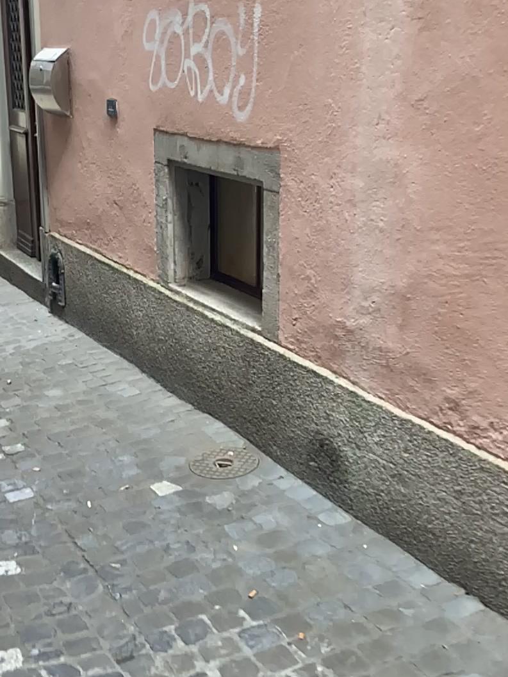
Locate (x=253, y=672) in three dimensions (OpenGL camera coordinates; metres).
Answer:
(0.00, -0.80, -2.45)

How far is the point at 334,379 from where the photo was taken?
321cm

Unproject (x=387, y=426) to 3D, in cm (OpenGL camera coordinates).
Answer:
(39, -26, -300)

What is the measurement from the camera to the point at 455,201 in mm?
2591

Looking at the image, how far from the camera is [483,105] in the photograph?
2.45m

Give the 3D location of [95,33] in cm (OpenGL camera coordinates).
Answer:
(-74, 142, -469)

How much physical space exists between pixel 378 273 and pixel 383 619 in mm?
948

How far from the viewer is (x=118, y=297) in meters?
4.75

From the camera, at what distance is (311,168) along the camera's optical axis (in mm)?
3179

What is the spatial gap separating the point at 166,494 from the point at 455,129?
1.56 m

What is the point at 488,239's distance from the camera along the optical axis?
2.50 metres

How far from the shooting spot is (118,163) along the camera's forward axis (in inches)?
180

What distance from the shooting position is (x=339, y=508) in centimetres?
321

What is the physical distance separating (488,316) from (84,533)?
1.43 metres

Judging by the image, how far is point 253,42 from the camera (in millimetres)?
3409
